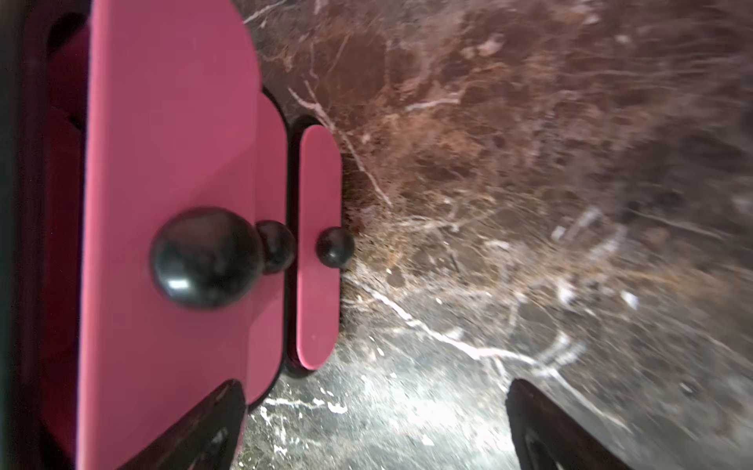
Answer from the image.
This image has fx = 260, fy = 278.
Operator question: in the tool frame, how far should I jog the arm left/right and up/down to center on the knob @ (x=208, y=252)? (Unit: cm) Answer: 5.1 to the left and 4.9 up
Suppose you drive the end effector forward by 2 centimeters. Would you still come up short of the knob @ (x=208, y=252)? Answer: No.
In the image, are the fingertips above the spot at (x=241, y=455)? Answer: Yes.
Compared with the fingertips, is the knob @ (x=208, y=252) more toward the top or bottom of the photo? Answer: Top.
